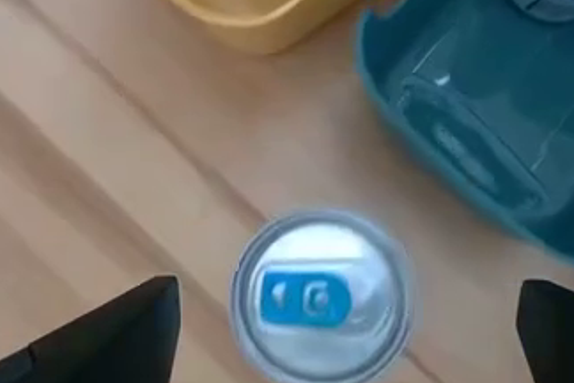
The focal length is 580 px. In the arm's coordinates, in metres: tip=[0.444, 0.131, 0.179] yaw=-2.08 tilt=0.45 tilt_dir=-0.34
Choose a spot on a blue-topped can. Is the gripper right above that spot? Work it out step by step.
Blue-topped can: at (319, 300)
Going straight down, the gripper lands at: (351, 279)
Gap right in the picture ≈ -0.009 m
Gap up in the picture ≈ -0.006 m
Picture right, in the arm's axes = (cos(yaw), sin(yaw)) = (cos(-2.08), sin(-2.08)) = (-0.487, -0.873)
Picture up, in the arm's axes = (-sin(yaw), cos(yaw)) = (0.873, -0.487)
Move = gap right × picture right + gap up × picture up = -0.009 × (-0.487, -0.873) + (-0.006) × (0.873, -0.487) = (-0.001, 0.011) m
New position = tip + move = (0.444, 0.131) + (-0.001, 0.011) = (0.443, 0.142) m
Distance to move = √((-0.001)² + 0.011²) = 0.011 m
Lined up (within 0.02 m)? 0.011 < 0.02, so yes
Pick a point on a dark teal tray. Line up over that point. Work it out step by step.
Dark teal tray: at (562, 140)
Going straight down, the gripper lands at: (351, 279)
Gap right in the picture ≈ 0.108 m
Gap up in the picture ≈ 0.063 m
Picture right, in the arm's axes = (cos(yaw), sin(yaw)) = (cos(-2.08), sin(-2.08)) = (-0.487, -0.873)
Picture up, in the arm's axes = (-sin(yaw), cos(yaw)) = (0.873, -0.487)
Move = gap right × picture right + gap up × picture up = 0.108 × (-0.487, -0.873) + 0.063 × (0.873, -0.487) = (0.002, -0.125) m
New position = tip + move = (0.444, 0.131) + (0.002, -0.125) = (0.446, 0.006) m
Distance to move = √(0.002² + (-0.125)²) = 0.125 m
Already lined up (within 0.02 m)? 0.125 ≥ 0.02, so no
